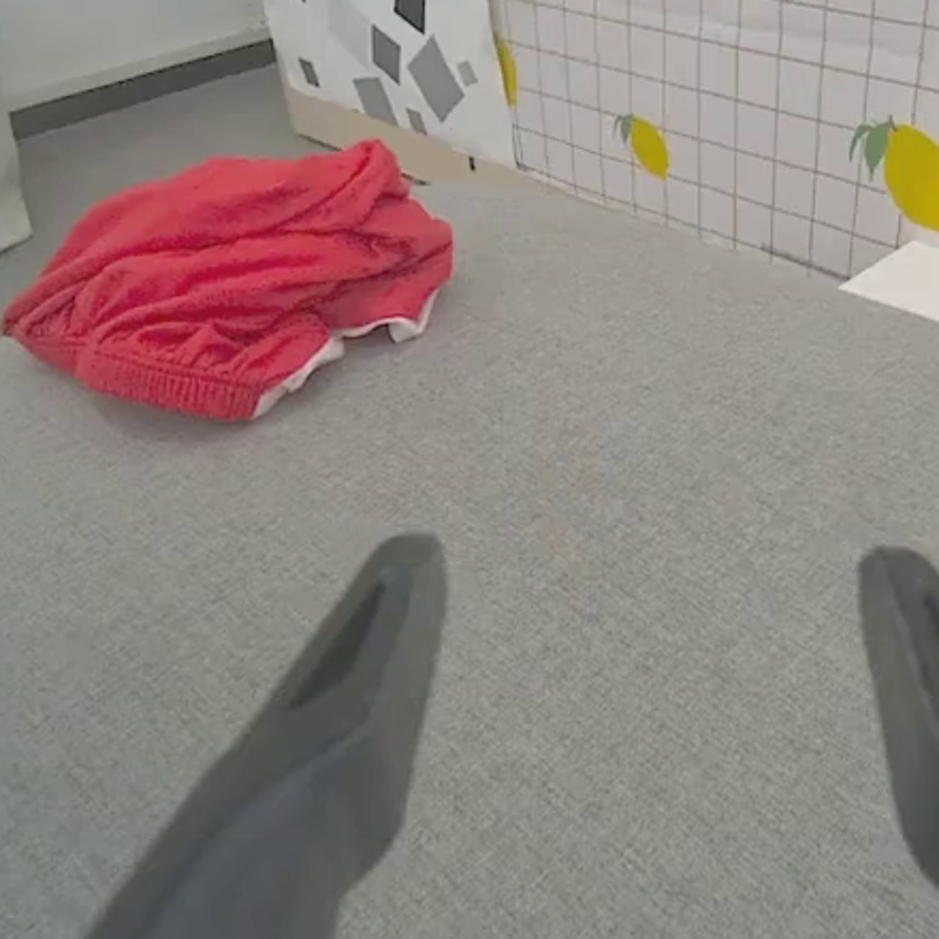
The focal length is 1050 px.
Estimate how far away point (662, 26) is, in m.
1.06
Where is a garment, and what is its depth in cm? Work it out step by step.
Pixel: (246, 259)
Edge pixels: (175, 178), (284, 393)
Size in the image = sqrt((284 - 175)^2 + (393 - 178)^2) = 241 px
Physical size: about 9.2 cm
Depth = focal length * physical size / size in the image = 1050 * 9.2 / 241 = 40.1 cm
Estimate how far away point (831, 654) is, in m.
0.29
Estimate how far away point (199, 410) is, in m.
0.38
